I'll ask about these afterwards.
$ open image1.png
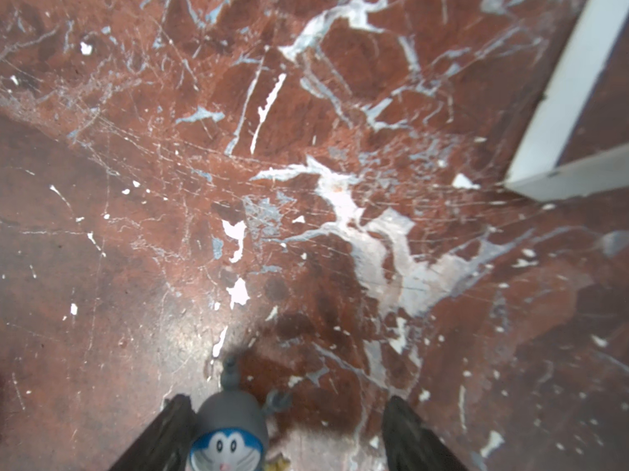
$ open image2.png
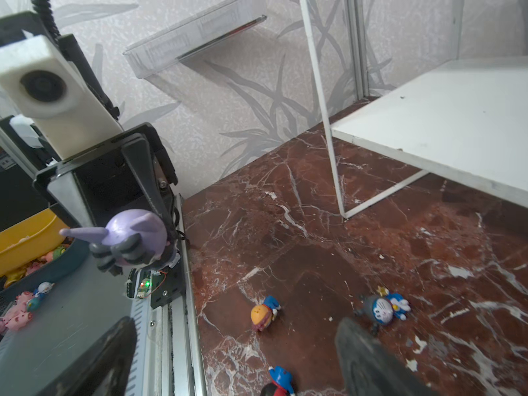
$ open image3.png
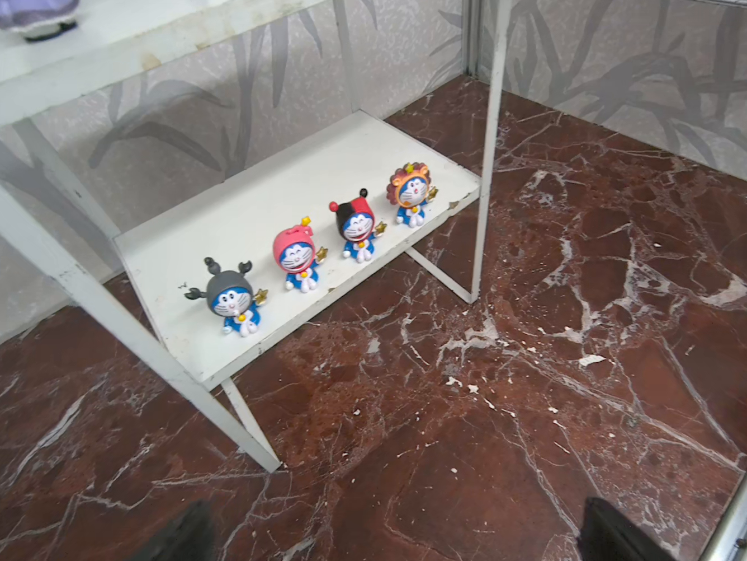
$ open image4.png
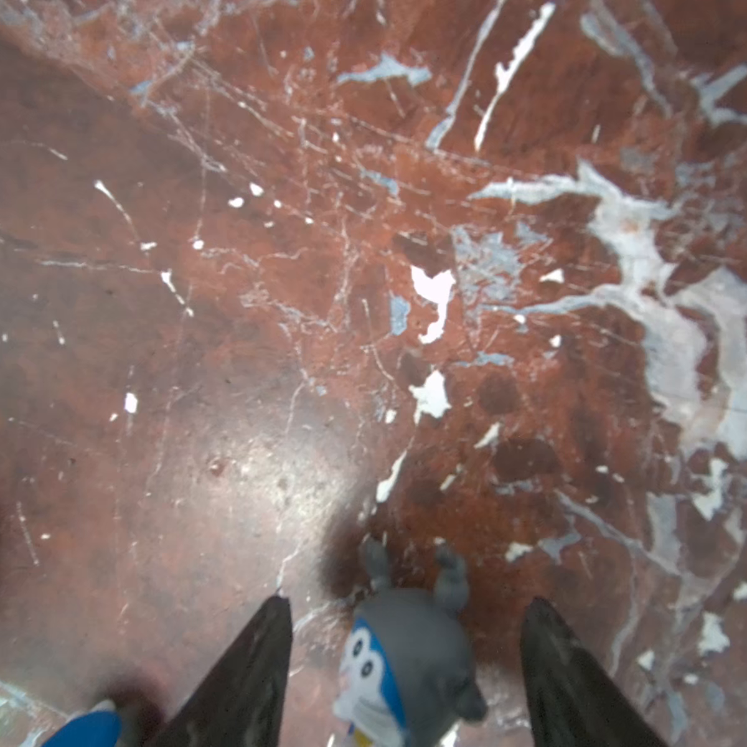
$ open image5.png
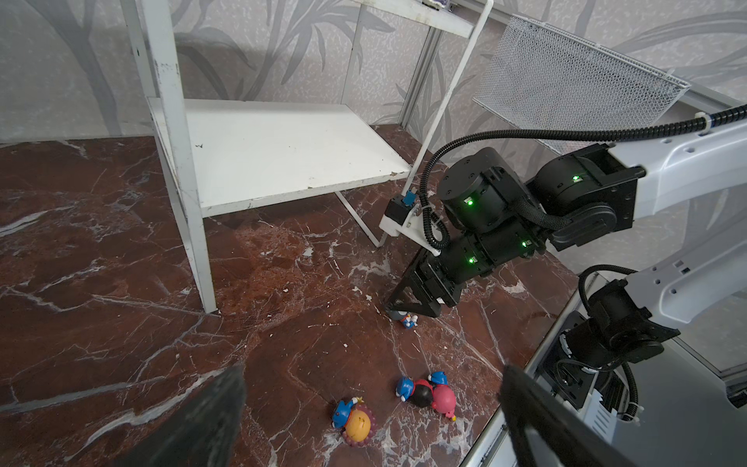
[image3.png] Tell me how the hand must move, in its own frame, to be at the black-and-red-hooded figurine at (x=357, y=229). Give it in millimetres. 26 mm left, 11 mm up and 212 mm forward, gripper frame.
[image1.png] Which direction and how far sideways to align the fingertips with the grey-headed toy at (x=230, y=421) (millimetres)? 17 mm left, approximately.
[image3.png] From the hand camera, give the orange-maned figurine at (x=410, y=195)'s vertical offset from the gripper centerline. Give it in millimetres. A correction of 29 mm up.
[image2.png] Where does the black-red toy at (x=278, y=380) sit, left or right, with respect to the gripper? Right, no doubt.
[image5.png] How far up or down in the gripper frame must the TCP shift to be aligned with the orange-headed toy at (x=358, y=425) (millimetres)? Looks like 208 mm down.
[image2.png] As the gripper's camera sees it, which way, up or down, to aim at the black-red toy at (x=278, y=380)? Down in the wrist-cam view.
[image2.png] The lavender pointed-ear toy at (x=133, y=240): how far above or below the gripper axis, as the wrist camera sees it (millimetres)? Jog 17 mm up.
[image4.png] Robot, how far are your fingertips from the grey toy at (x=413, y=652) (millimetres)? I estimate 8 mm.
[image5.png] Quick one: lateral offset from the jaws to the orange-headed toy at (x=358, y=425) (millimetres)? Best guess: 13 mm left.
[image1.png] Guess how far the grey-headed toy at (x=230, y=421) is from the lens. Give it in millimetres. Looks like 96 mm.
